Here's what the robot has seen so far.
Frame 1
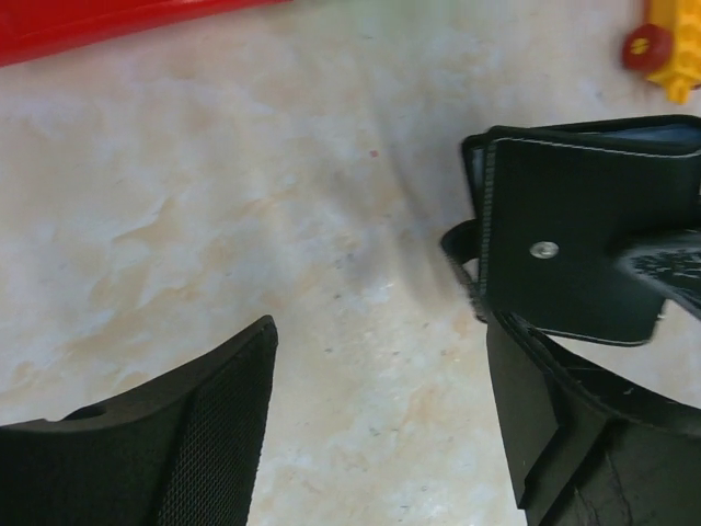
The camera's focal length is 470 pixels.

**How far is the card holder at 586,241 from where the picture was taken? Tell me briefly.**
165 millimetres.

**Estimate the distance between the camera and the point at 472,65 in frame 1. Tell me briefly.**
That's 248 millimetres.

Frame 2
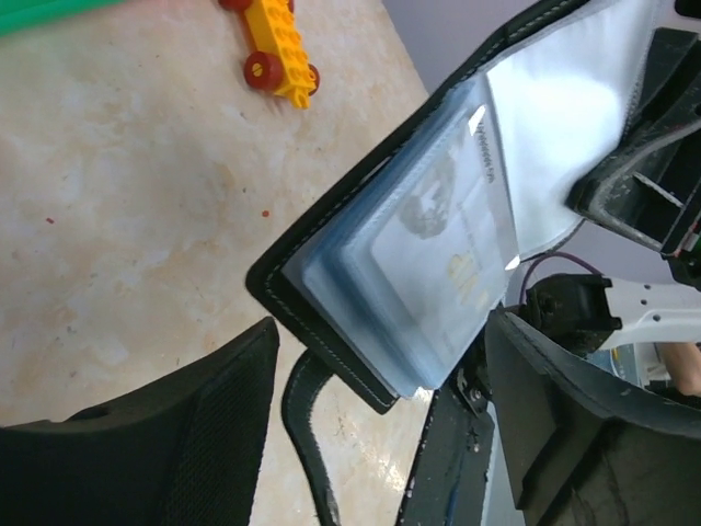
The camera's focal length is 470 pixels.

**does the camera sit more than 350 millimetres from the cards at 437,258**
No.

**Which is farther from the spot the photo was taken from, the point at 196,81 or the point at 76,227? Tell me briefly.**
The point at 196,81 is farther.

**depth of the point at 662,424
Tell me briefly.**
About 63 millimetres.

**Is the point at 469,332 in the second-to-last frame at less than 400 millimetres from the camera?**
Yes.

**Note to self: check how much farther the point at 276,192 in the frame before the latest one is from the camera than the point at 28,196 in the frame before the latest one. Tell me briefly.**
32 millimetres farther.

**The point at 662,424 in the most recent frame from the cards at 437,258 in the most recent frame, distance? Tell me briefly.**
It comes to 91 millimetres.

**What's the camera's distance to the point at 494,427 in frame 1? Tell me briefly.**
About 264 millimetres from the camera.

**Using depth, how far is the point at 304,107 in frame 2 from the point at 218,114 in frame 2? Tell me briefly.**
Best guess: 76 millimetres.

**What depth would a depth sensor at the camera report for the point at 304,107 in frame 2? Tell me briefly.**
About 380 millimetres.

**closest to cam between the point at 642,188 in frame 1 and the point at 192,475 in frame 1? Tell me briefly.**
I'd say the point at 192,475 in frame 1.

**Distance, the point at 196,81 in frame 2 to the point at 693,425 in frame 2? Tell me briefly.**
Just about 334 millimetres.

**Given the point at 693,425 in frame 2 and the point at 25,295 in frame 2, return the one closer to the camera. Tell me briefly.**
The point at 693,425 in frame 2 is in front.

